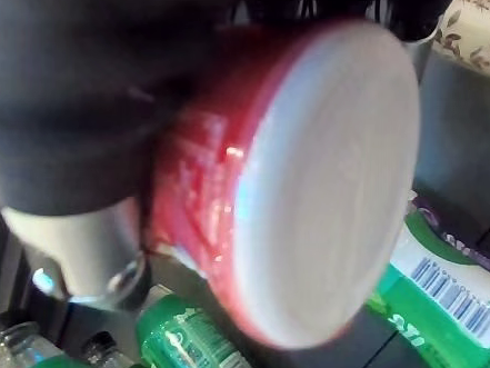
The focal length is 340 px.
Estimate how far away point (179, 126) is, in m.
0.06
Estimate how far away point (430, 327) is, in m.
0.19
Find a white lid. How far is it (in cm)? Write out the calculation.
Location: (328, 176)
Edges: (273, 342), (378, 27)
Size in the image = √((378 - 273)² + (342 - 27)²) = 332 px
True size ≈ 6.6 cm
Distance from the camera = focal length × true size / size in the image = 340 × 6.6 / 332 = 6.8 cm
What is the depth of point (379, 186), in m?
0.08
